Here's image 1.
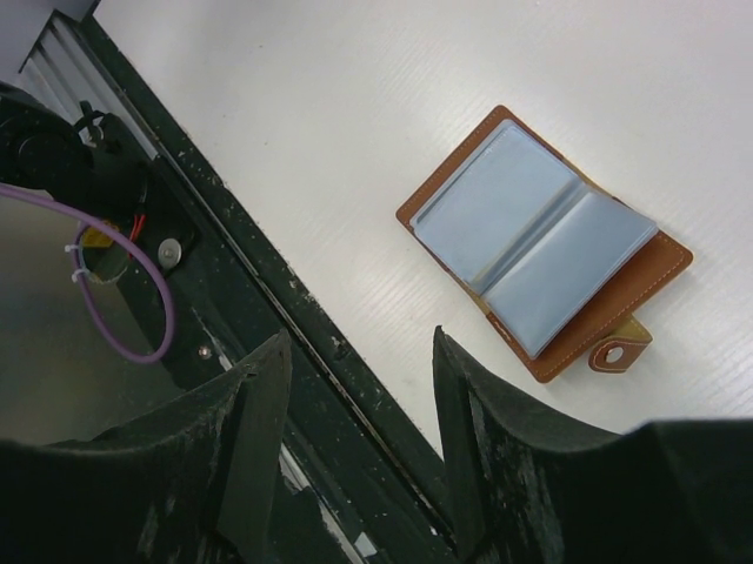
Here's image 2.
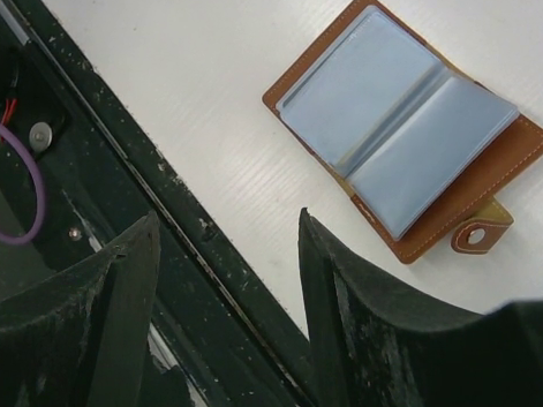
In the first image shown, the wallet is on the right.
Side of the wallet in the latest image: right.
